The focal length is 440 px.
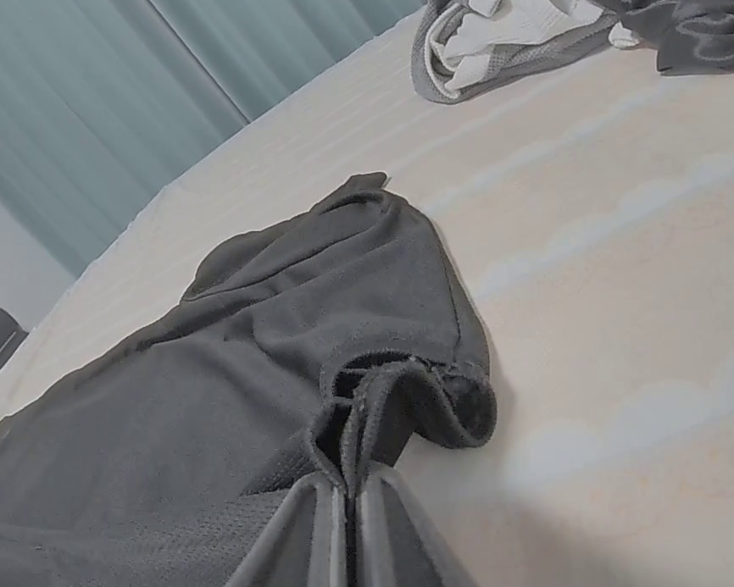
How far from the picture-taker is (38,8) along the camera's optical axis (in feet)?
3.984

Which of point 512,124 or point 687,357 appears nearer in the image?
point 687,357

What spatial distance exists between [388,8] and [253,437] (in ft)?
4.961

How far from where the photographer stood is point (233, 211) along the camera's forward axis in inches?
20.21

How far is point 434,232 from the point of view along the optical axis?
0.200 meters

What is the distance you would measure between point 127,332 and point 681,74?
1.628 ft

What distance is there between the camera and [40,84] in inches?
56.06

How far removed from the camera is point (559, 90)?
9.50 inches

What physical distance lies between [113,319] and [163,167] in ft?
4.771

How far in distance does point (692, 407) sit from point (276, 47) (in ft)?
5.350

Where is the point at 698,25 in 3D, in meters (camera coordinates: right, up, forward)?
(0.166, 0.125, 0.161)

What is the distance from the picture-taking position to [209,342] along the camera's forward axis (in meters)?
0.242

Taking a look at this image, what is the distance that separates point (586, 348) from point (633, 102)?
14.3cm

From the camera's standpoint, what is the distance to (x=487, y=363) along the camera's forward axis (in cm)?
13.9

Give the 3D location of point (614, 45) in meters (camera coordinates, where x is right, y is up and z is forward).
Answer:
(0.159, 0.152, 0.231)

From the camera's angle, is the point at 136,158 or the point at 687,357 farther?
the point at 136,158

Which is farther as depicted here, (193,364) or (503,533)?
(193,364)

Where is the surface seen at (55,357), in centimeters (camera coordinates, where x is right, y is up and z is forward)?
(-47.6, -10.8, 58.3)

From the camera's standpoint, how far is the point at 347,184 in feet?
0.946

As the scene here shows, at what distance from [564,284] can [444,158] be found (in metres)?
0.150

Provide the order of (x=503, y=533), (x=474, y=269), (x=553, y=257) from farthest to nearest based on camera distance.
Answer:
(x=474, y=269) → (x=553, y=257) → (x=503, y=533)

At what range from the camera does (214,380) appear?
21.9 centimetres

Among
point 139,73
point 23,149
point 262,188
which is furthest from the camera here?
point 23,149
